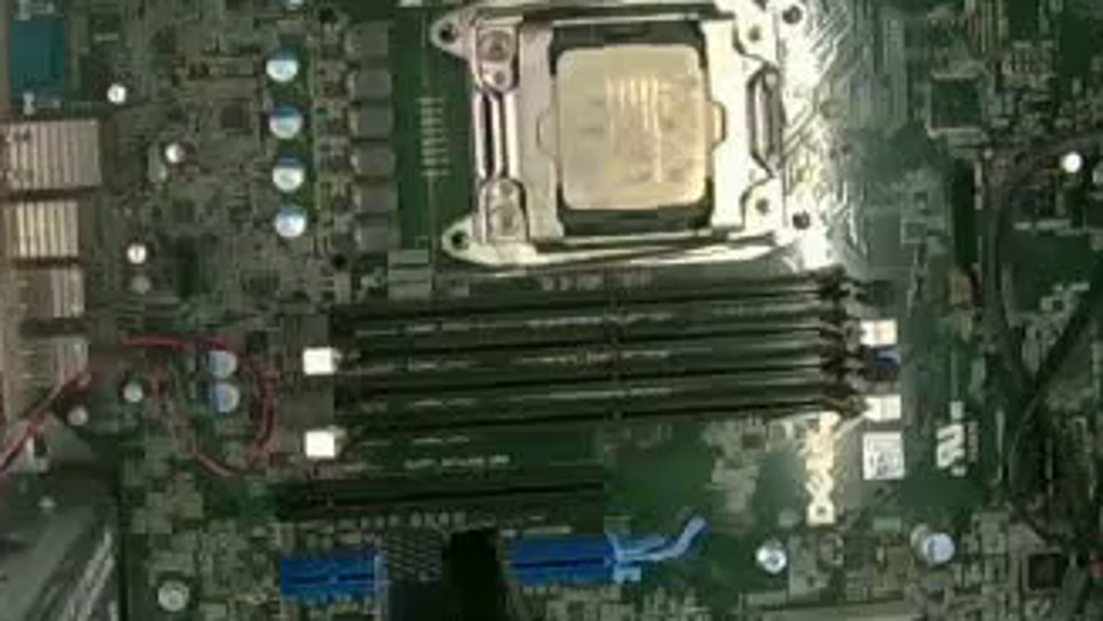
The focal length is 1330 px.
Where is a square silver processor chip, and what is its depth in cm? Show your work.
Position in the image: (632, 102)
Opposite edges: (634, 45), (634, 210)
Size in the image = 210 - 45 = 165 px
True size ≈ 4.4 cm
Distance from the camera = focal length · true size / size in the image = 1330 · 4.4 / 165 = 35.5 cm
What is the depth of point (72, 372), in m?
0.34
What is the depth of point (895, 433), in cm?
36.6
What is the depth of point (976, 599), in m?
0.37
